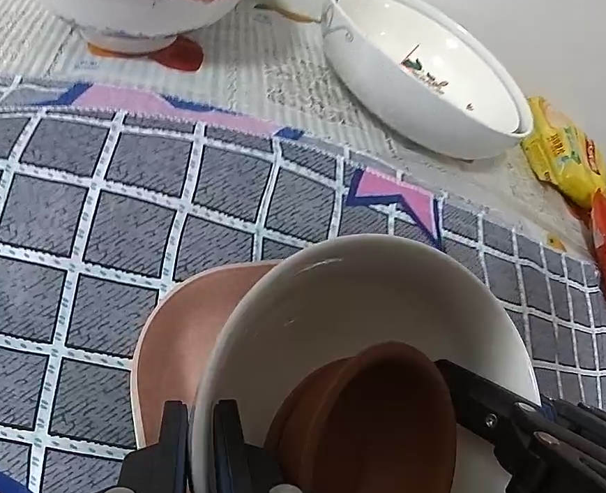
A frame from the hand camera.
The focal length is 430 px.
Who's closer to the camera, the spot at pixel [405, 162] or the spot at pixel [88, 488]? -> The spot at pixel [88, 488].
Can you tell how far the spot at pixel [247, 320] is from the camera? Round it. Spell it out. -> Four inches.
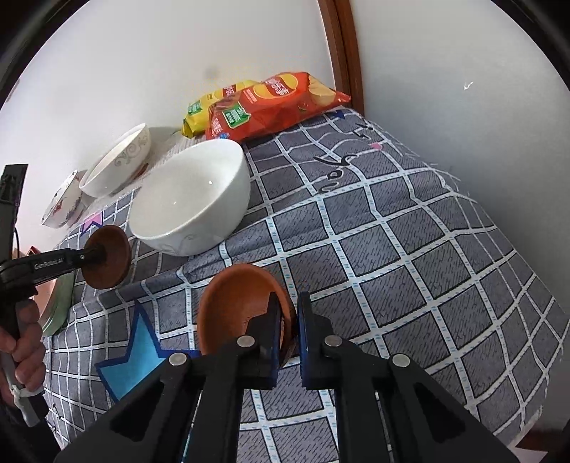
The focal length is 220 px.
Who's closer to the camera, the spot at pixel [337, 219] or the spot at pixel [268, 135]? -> The spot at pixel [337, 219].
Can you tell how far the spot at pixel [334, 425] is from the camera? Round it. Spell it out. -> Four inches.
